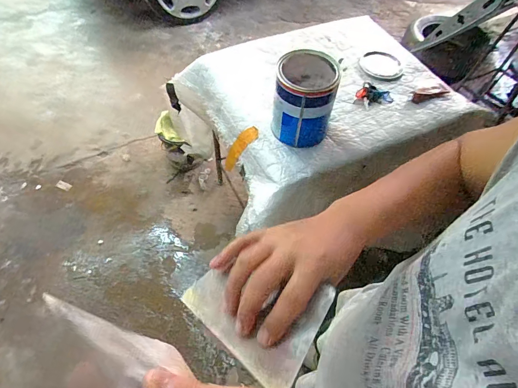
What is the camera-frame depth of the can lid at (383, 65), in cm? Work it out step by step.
Edge pixels: (358, 61), (403, 70)
Real span across the view ≈ 16.4 cm
Span in pixels = sqrt((403 - 358)^2 + (70 - 61)^2) = 46 px
Focal length ≈ 350 px
Depth = focal length * real span / span in pixels = 350 * 16.4 / 46 = 124.8 cm
